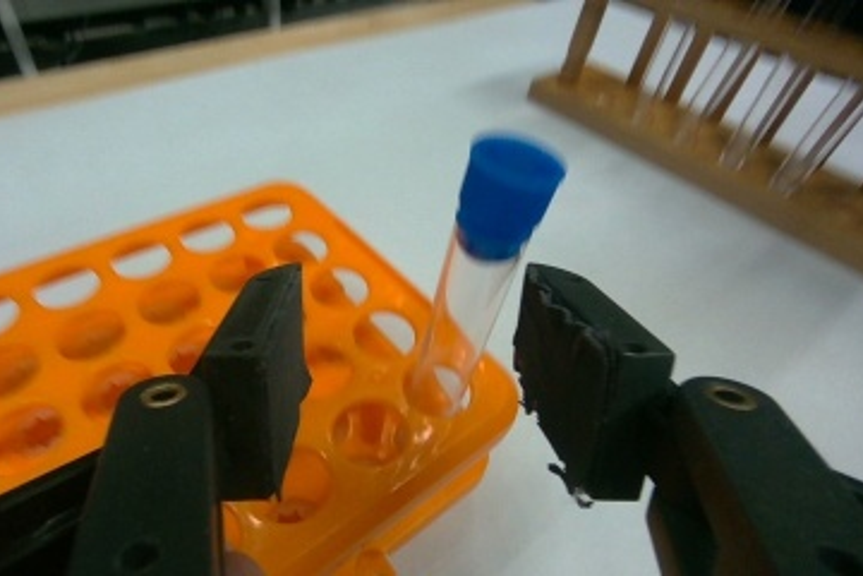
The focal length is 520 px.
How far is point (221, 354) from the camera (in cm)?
7.3
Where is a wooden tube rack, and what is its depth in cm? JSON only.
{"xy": [825, 212], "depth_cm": 27.3}
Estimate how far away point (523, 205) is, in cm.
8.7
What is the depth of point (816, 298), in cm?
24.5
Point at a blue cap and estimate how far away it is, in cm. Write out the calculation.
Position in the image: (514, 174)
Endpoints: (472, 252), (528, 140)
Span in pixels = √((528 - 472)² + (252 - 140)²) = 125 px
Actual span ≈ 2.2 cm
Depth = focal length × actual span / span in pixels = 520 × 2.2 / 125 = 9.2 cm
